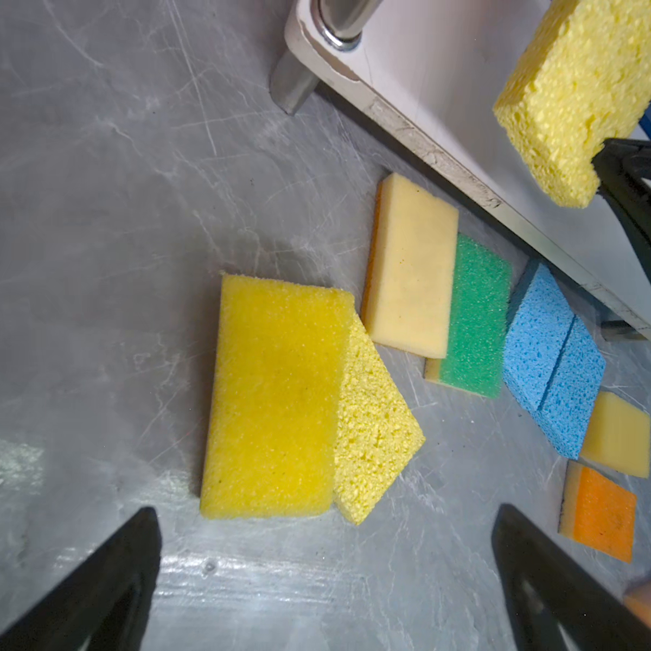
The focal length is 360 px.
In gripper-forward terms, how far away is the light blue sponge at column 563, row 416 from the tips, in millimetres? 221 millimetres.
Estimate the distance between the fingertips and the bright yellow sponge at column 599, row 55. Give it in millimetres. 211 millimetres.
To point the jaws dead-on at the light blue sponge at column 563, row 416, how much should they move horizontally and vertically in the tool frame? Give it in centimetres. 24.0 centimetres right, 15.7 centimetres down.
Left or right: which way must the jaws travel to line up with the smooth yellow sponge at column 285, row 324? Left.
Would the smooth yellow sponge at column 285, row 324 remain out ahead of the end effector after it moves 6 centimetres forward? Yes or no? Yes.
